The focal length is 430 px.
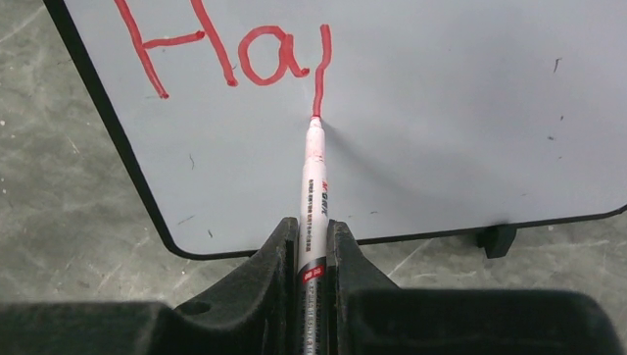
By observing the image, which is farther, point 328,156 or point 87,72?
point 328,156

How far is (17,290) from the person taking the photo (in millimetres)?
280

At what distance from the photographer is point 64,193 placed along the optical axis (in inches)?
11.23

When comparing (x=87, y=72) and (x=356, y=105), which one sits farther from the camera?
(x=356, y=105)

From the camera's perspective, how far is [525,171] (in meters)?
0.24

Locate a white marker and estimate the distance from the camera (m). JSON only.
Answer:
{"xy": [313, 191], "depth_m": 0.153}

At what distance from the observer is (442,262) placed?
0.965 ft

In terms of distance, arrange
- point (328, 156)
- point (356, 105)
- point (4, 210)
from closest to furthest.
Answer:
point (356, 105)
point (328, 156)
point (4, 210)

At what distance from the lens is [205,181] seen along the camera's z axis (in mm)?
215

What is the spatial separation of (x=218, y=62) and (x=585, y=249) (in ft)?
0.95

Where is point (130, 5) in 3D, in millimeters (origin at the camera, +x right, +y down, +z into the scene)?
(-63, -59, 148)

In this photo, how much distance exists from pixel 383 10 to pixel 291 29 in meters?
0.04

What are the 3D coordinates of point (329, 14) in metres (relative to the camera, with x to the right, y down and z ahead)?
(0.006, -0.060, 0.157)

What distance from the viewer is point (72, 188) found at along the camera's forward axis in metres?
0.29

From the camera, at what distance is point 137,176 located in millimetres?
208

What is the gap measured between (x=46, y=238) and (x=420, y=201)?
0.789ft

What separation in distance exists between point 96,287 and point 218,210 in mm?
117

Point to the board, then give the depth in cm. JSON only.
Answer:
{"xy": [459, 74], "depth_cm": 18.2}

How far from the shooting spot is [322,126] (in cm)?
19.7
